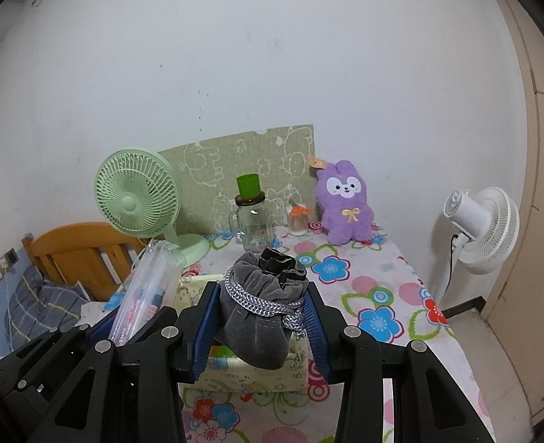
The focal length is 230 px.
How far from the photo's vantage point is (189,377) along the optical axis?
0.06 metres

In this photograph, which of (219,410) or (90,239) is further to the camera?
(90,239)

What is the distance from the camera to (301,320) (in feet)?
0.32

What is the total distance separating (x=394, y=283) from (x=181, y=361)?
0.43m

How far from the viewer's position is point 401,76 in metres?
0.49

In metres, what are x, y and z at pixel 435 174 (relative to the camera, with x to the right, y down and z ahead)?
(0.549, -0.161, 0.614)

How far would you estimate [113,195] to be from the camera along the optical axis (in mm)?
409

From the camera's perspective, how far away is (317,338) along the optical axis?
3.17 inches

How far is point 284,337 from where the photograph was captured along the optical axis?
0.10 m

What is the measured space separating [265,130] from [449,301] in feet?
3.99

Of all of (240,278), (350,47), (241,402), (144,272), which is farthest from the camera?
(350,47)

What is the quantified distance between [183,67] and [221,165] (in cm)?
31.5

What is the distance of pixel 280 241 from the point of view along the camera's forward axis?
23.72 inches

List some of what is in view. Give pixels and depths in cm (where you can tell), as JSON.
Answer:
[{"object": "wooden headboard", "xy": [76, 250], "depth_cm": 70.5}, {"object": "patterned green board", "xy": [232, 161], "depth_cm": 61.8}, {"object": "purple plush rabbit", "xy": [346, 208], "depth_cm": 53.1}, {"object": "white floor fan", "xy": [485, 228]}, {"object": "grey velvet drawstring pouch", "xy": [258, 321], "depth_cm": 9.3}, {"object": "green desk fan", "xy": [139, 208], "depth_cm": 42.4}]

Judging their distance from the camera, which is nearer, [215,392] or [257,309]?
[257,309]

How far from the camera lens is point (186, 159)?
2.009 ft

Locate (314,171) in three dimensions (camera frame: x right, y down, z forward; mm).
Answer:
(118, -141, 627)

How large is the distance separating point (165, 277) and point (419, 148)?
29.39 inches
